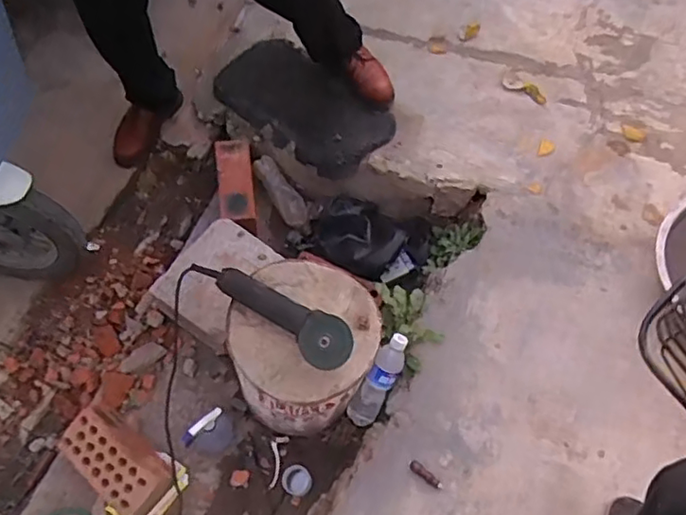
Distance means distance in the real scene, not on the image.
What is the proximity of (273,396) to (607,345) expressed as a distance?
0.70 m

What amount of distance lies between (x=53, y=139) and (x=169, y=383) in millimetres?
685

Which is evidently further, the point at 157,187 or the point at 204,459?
the point at 157,187

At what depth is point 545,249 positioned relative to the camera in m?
1.39

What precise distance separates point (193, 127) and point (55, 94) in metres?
0.36

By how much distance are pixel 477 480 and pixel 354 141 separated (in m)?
0.83

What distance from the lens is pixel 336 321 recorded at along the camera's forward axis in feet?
3.55

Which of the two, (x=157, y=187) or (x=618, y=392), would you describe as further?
(x=157, y=187)

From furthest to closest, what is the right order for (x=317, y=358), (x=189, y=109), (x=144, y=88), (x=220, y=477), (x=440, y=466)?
(x=189, y=109)
(x=144, y=88)
(x=220, y=477)
(x=440, y=466)
(x=317, y=358)

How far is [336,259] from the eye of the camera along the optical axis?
1.57 meters

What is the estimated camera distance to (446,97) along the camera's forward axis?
1658 mm

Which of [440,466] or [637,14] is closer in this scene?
[440,466]

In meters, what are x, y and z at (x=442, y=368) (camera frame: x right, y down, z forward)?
(0.203, 0.228, 1.279)

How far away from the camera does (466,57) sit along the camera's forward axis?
5.626ft

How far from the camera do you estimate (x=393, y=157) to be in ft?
5.06

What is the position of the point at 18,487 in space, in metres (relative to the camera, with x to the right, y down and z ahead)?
(-0.690, 0.487, 1.327)

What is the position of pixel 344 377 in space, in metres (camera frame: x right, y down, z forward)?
(0.003, 0.221, 1.154)

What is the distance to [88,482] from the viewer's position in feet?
4.19

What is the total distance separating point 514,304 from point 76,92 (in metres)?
1.28

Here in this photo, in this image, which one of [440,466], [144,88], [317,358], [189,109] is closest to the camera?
[317,358]

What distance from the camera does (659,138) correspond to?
155.3 centimetres

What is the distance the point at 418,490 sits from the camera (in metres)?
1.18

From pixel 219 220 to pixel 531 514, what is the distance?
90.5cm
